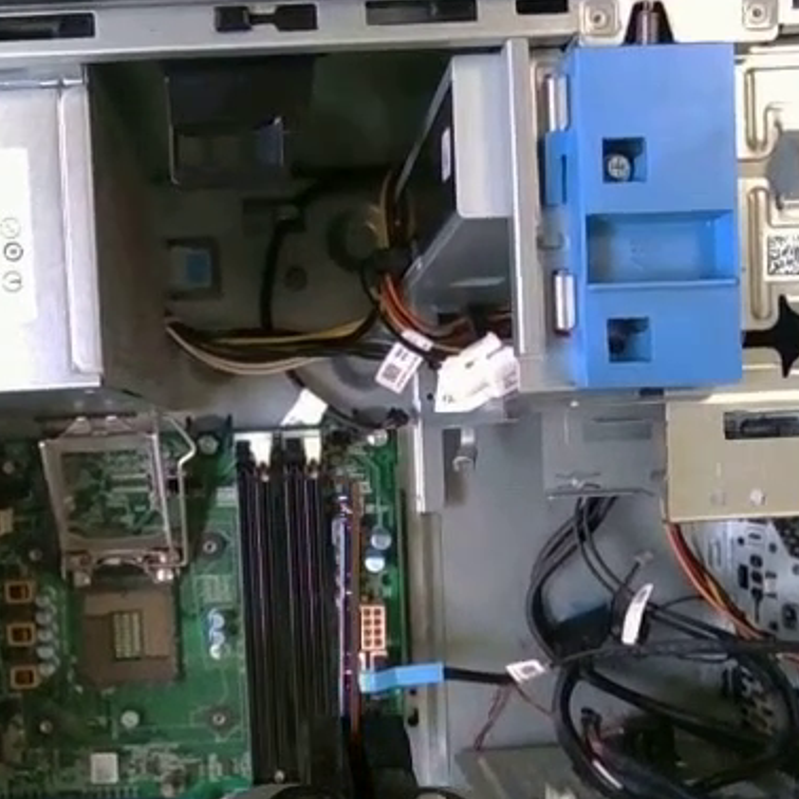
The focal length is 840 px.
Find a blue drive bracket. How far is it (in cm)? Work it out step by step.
Position in the image: (639, 163)
Opposite edges: (637, 47), (646, 386)
Span in the image = √((646 − 637)² + (386 − 47)²) = 339 px
Real span ≈ 8.1 cm
Depth = focal length × real span ÷ span in the image = 840 × 8.1 ÷ 339 = 20.1 cm
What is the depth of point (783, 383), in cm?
21.0
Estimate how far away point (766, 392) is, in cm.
21.0
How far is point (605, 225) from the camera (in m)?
0.204
